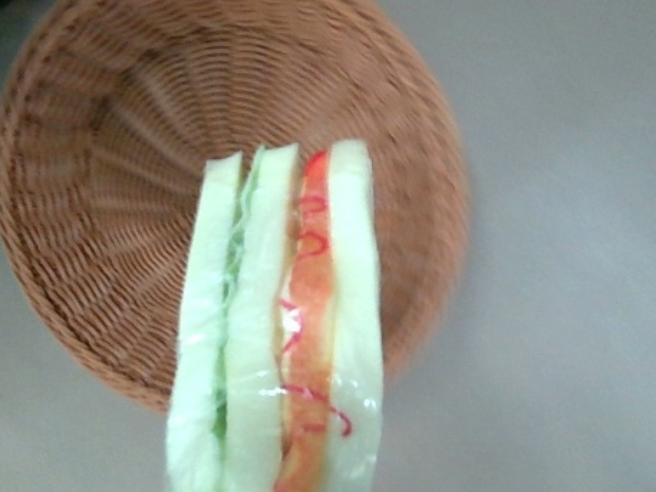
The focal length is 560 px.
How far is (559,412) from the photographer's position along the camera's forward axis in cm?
38.1

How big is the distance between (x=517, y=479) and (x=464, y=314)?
0.135m

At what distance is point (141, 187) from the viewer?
0.375m

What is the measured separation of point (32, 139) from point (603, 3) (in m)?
0.348

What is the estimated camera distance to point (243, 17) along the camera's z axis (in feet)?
1.090

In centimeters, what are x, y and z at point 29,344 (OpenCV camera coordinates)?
(-22.7, 7.6, 43.0)

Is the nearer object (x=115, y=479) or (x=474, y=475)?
(x=474, y=475)

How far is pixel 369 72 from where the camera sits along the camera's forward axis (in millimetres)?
328

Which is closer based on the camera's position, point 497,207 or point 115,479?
point 497,207

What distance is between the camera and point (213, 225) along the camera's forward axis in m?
0.142

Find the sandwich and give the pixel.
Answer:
(279,370)

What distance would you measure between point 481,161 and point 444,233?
0.063 m

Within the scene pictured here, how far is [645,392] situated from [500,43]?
0.254 meters

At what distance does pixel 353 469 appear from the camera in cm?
11.2

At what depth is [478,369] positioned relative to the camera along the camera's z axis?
1.258 feet

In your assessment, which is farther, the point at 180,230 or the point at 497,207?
the point at 180,230

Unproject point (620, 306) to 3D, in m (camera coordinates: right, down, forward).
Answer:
(0.196, 0.040, 0.361)

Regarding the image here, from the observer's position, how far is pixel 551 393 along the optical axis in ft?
1.244
